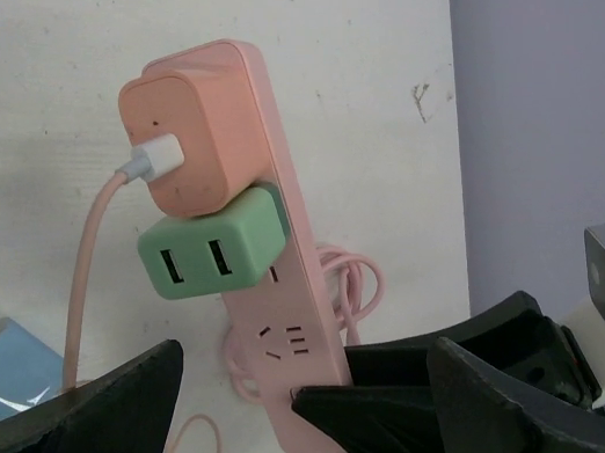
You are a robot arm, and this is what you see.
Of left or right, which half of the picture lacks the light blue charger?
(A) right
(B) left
(A) right
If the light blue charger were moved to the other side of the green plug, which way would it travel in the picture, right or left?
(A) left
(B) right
(B) right
